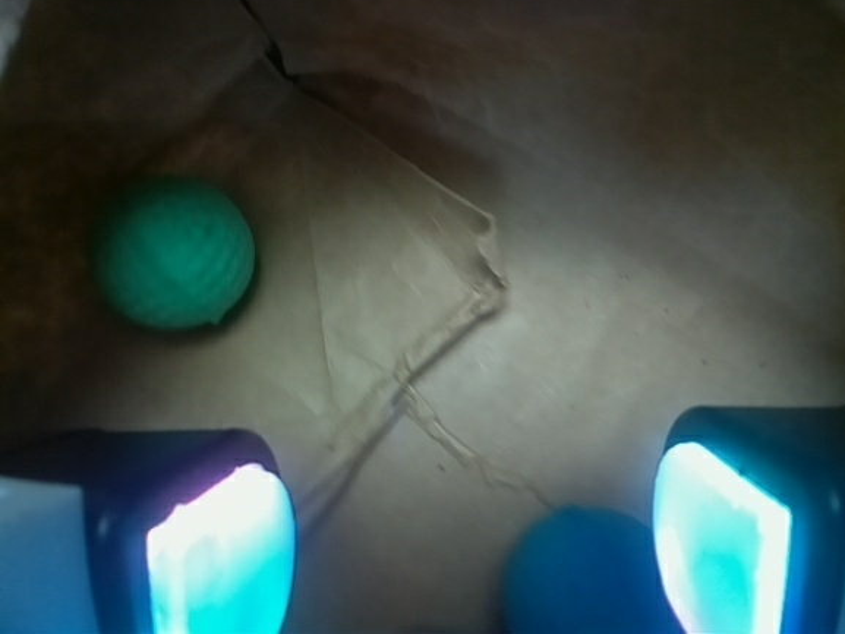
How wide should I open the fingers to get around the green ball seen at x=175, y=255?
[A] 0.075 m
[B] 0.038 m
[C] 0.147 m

B

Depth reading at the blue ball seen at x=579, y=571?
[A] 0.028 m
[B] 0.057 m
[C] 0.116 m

C

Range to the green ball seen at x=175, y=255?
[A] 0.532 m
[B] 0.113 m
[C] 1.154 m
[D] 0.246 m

B

